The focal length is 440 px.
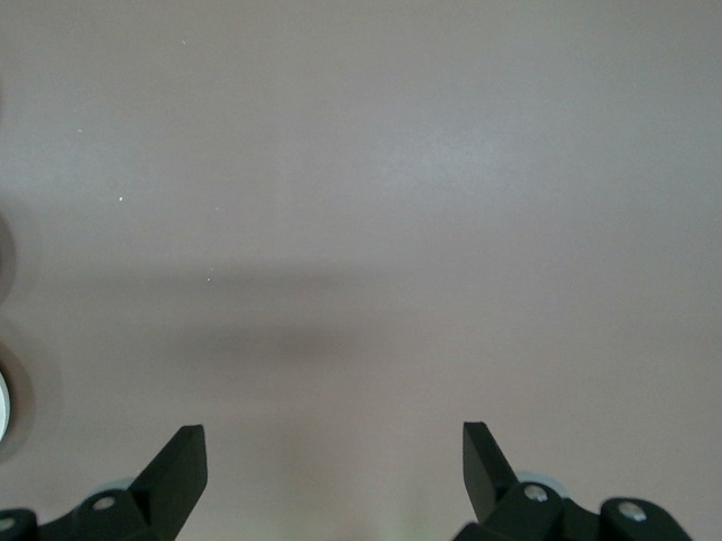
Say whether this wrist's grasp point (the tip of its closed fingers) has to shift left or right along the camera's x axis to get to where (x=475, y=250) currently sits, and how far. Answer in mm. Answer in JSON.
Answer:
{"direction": "right", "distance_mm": 160}

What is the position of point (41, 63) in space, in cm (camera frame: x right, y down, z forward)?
(-42.0, -27.2, 56.4)

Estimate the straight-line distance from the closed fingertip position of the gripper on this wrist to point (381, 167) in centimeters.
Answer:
45.4

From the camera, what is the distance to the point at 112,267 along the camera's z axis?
1.981ft

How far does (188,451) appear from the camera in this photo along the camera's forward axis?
0.441 feet

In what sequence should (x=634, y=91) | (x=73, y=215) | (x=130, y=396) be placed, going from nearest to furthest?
(x=634, y=91) < (x=73, y=215) < (x=130, y=396)

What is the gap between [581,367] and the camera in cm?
60.6

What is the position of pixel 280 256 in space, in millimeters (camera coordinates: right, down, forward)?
(-113, -22, 594)

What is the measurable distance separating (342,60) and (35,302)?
0.543 meters

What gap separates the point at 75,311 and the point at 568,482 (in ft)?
2.473

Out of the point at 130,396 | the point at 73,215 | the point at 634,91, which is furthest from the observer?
the point at 130,396

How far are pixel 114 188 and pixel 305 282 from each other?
0.942ft

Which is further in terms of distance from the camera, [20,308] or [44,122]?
[20,308]

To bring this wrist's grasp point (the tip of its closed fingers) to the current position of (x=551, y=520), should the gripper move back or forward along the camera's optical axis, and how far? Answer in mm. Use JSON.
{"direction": "back", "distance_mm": 69}

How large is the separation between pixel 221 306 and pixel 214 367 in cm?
9.2

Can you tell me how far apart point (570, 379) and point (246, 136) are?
0.553m

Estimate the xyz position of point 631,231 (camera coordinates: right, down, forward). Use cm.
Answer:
(35.5, -5.4, 57.5)

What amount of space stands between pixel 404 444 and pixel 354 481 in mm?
95

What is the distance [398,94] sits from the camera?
557mm

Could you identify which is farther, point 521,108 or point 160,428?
point 160,428

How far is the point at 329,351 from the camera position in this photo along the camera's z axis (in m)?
0.613

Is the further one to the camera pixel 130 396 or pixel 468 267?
pixel 130 396

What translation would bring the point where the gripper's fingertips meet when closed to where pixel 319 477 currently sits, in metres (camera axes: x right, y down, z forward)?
(-0.054, 0.244, 0.480)

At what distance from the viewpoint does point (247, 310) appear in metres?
0.607

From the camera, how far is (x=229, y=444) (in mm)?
639

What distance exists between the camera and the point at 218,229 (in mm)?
591

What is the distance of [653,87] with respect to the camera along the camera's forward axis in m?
0.546
